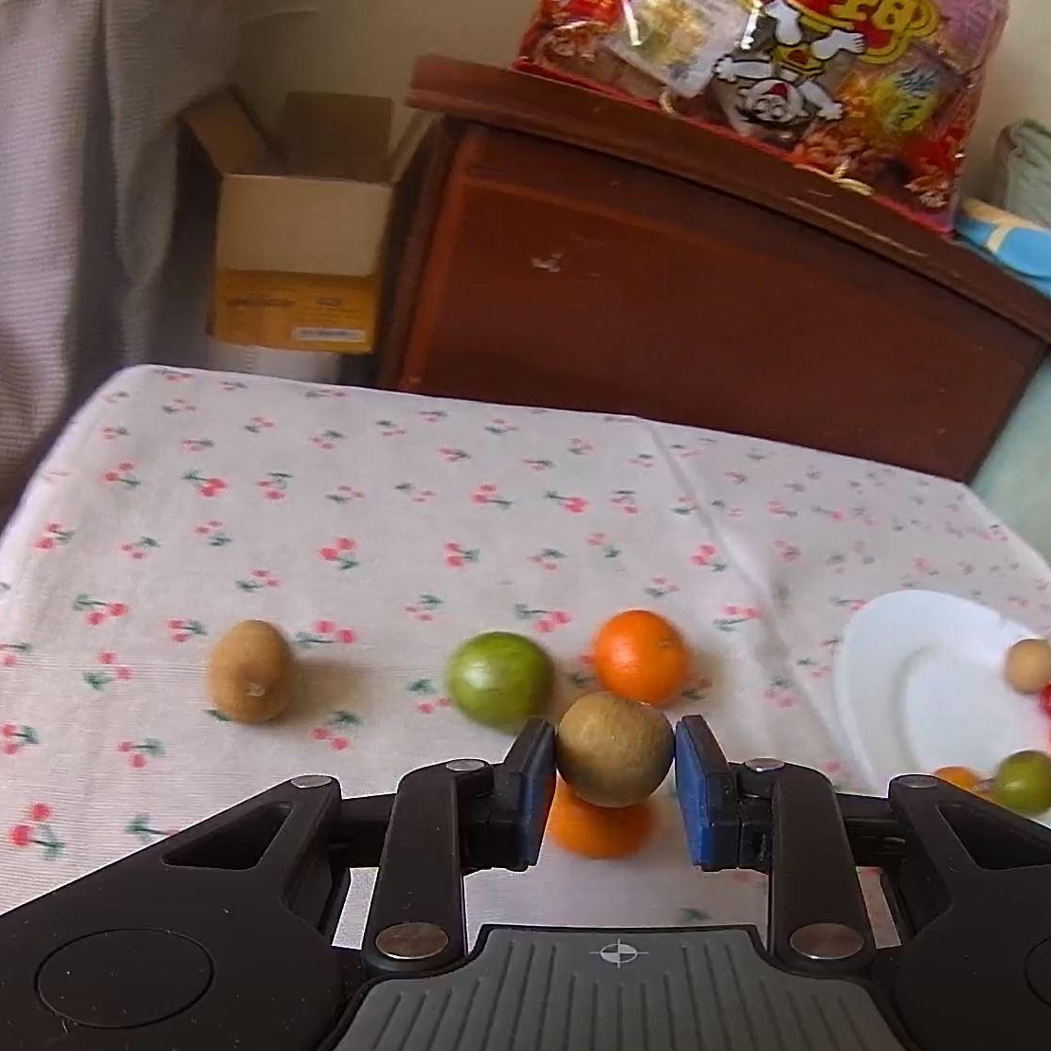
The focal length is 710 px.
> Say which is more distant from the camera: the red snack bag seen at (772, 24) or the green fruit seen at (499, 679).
The red snack bag.
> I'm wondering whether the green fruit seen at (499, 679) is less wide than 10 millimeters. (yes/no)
No.
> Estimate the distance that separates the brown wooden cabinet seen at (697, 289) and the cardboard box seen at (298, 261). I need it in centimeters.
27.8 centimeters.
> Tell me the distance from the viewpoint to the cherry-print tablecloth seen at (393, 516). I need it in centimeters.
26.9 centimeters.
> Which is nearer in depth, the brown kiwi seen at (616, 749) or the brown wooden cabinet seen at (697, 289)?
The brown kiwi.
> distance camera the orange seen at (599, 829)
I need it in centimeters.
17.4 centimeters.
